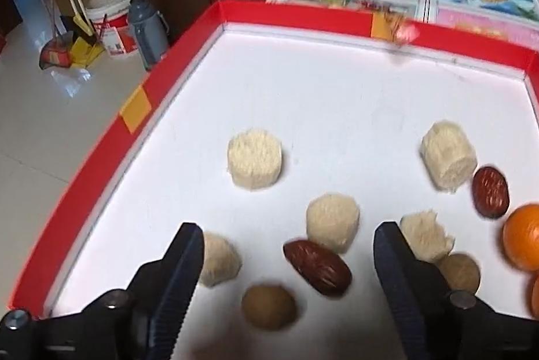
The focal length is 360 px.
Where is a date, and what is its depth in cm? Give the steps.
Position in the image: (314, 262)
Endpoints: (304, 278), (331, 251)
Apparent span = √((331 − 304)² + (278 − 251)²) = 38 px
True span ≈ 1.6 cm
Distance from the camera = focal length × true span / apparent span = 360 × 1.6 / 38 = 15.2 cm
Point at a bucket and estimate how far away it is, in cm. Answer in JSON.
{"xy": [109, 8], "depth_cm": 151.1}
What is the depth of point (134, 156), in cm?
20.1
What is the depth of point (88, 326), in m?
0.062
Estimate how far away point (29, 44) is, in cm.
215.7
